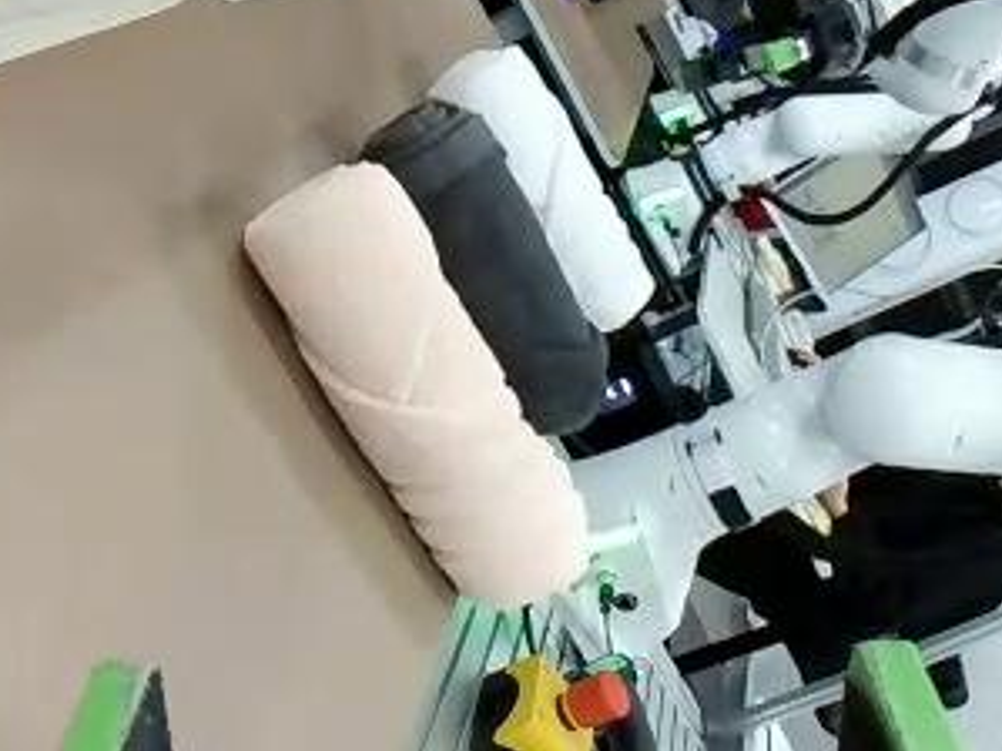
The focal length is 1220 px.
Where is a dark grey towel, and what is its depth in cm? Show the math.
Position in the image: (437, 145)
Opposite edges: (408, 111), (594, 413)
Span in pixels = √((594 − 408)² + (413 − 111)²) = 355 px
Real span ≈ 20.6 cm
Depth = focal length × real span ÷ span in pixels = 1220 × 20.6 ÷ 355 = 70.8 cm
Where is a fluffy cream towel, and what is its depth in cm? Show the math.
Position in the image: (407, 370)
Opposite edges: (302, 186), (545, 600)
Span in pixels = √((545 − 302)² + (600 − 186)²) = 480 px
Real span ≈ 21.8 cm
Depth = focal length × real span ÷ span in pixels = 1220 × 21.8 ÷ 480 = 55.4 cm
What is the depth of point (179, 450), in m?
0.428
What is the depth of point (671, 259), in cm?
216.5
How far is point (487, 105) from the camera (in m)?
0.813
